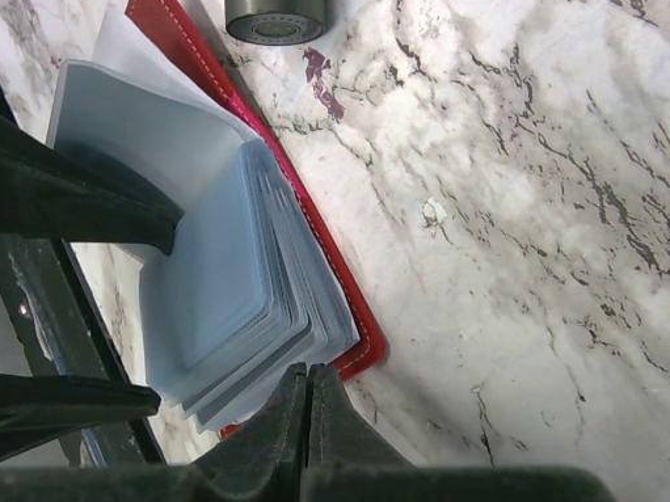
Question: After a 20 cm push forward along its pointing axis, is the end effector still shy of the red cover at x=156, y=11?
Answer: no

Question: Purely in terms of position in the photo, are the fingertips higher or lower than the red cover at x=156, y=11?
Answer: The fingertips are lower in the photo.

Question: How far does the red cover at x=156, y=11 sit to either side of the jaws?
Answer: That's 2.4 in to the left.

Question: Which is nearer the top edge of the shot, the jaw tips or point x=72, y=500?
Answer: The jaw tips are nearer the top of the shot than point x=72, y=500.

